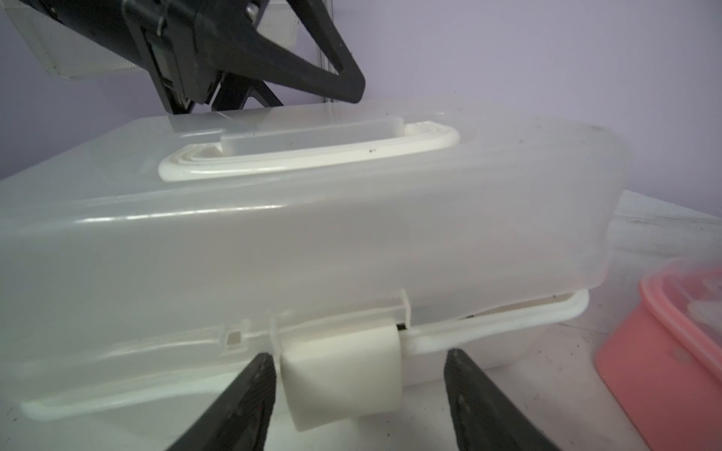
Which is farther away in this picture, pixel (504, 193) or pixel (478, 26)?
Pixel (478, 26).
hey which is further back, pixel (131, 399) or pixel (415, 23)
Pixel (415, 23).
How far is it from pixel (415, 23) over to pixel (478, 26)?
0.119 metres.
